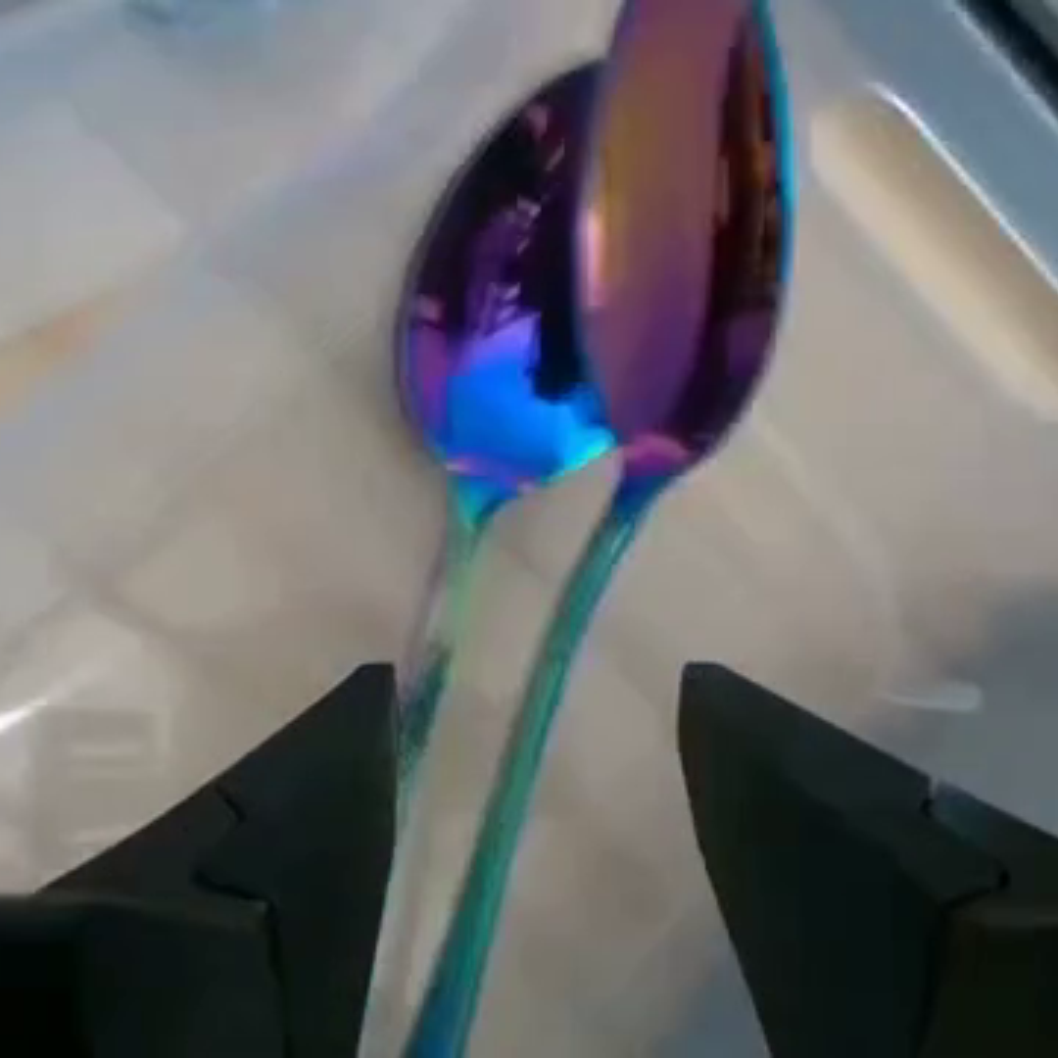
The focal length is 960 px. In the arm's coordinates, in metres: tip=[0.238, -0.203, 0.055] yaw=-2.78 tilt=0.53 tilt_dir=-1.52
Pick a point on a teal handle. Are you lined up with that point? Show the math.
Teal handle: at (474, 938)
Where the gripper would land: (464, 689)
Gap right in the image ≈ 0.002 m
Gap up in the image ≈ -0.042 m
Image right, in the arm's axes = (cos(yaw), sin(yaw)) = (cos(-2.78), sin(-2.78)) = (-0.935, -0.354)
Image up, in the arm's axes = (-sin(yaw), cos(yaw)) = (0.354, -0.935)
Move = gap right * image right + gap up * image up = 0.002 * (-0.935, -0.354) + (-0.042) * (0.354, -0.935) = (-0.017, 0.039) m
New position = tip + move = (0.238, -0.203) + (-0.017, 0.039) = (0.221, -0.164) m
Length of the move = sqrt((-0.017)^2 + 0.039^2) = 0.043 m
Lined up (within 0.02 m)? 0.043 >= 0.02, so no
